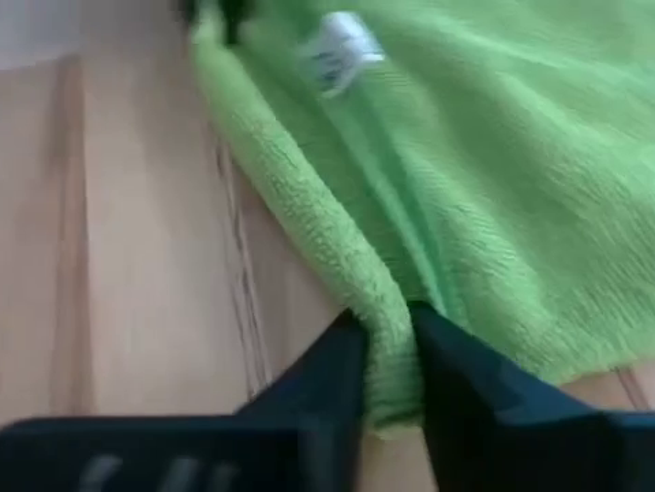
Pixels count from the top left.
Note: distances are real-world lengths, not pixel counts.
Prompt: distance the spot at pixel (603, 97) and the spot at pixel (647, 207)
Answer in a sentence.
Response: As the crow flies, the spot at pixel (603, 97) to the spot at pixel (647, 207) is 1.4in.

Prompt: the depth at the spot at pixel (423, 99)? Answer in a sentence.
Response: Along the camera's viewing axis, the spot at pixel (423, 99) is 5.0in out.

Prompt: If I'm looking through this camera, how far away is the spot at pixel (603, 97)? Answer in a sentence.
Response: The range from the camera to the spot at pixel (603, 97) is 4.8in.

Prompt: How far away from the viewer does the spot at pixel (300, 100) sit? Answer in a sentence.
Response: Seen from the camera, the spot at pixel (300, 100) lies at a depth of 5.2in.

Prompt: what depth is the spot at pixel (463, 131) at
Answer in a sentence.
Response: The photo places the spot at pixel (463, 131) at a depth of 4.8in.

